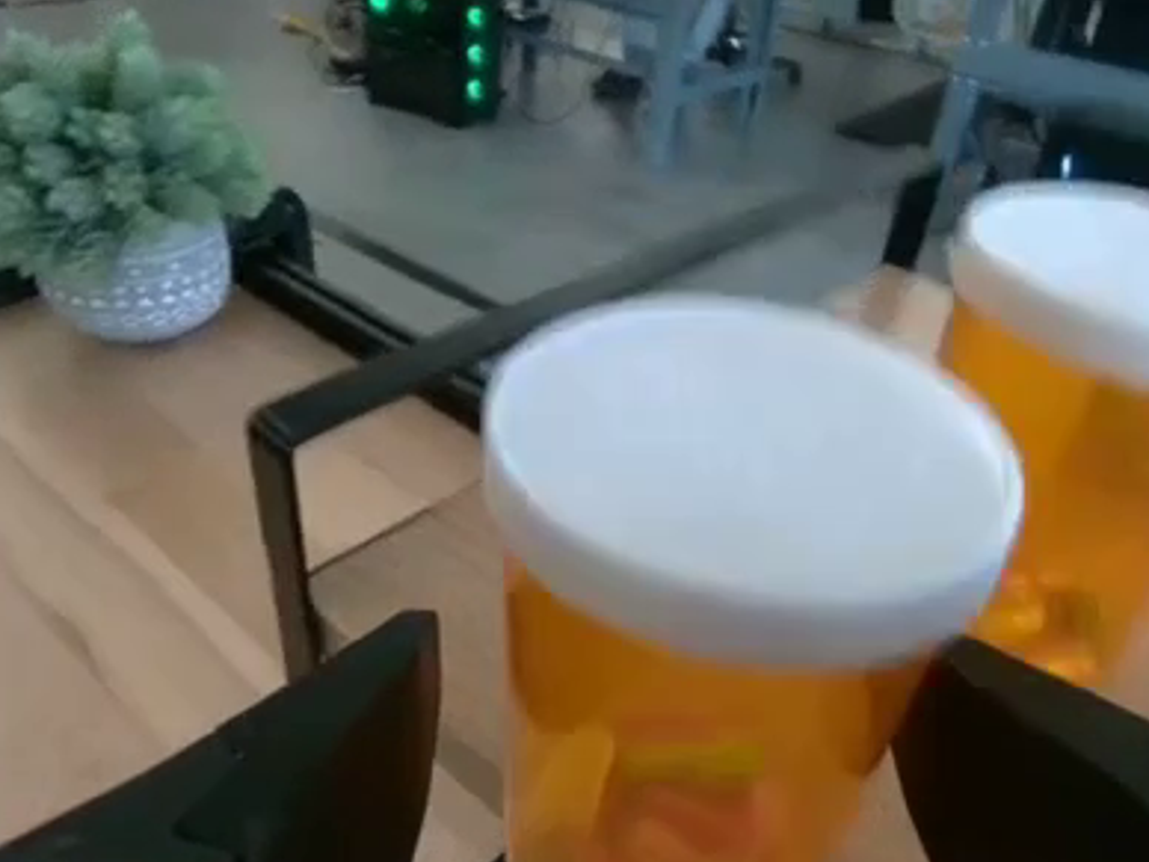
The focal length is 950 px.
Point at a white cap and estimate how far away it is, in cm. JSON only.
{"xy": [756, 475], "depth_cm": 8.2}
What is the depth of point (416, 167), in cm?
308.5
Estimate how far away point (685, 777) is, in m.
0.089
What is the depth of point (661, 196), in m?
3.004
